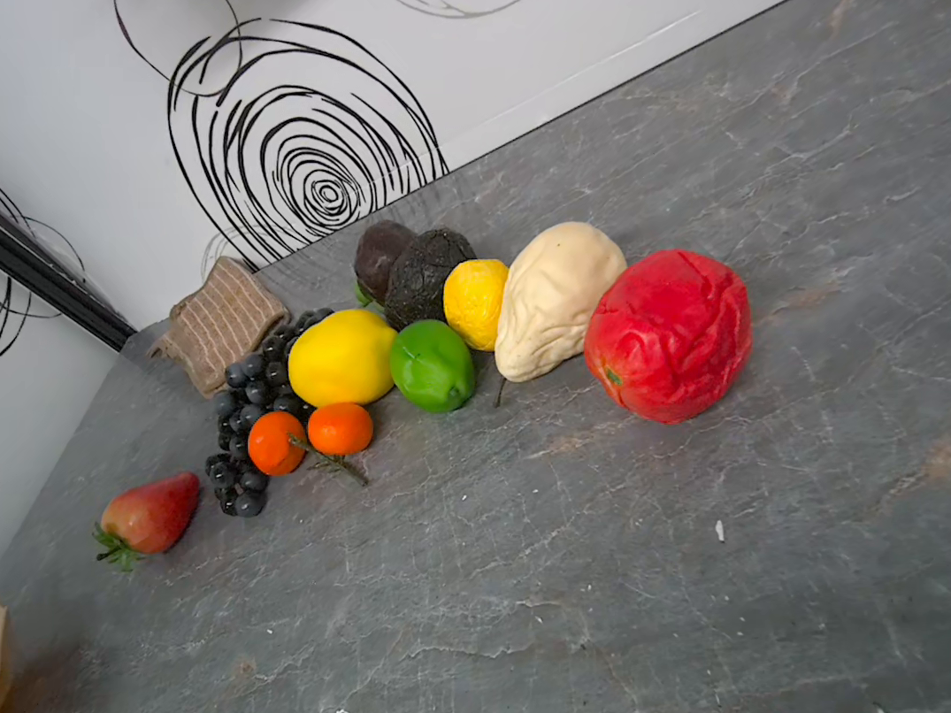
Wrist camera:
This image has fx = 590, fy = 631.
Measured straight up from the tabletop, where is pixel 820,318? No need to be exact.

approximately 0 centimeters

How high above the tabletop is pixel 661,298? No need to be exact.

approximately 6 centimeters

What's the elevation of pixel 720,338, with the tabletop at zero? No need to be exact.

approximately 4 centimeters

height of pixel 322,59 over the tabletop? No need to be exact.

approximately 12 centimeters

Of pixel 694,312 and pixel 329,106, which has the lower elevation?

pixel 694,312

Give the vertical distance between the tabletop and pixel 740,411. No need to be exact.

approximately 0 centimeters

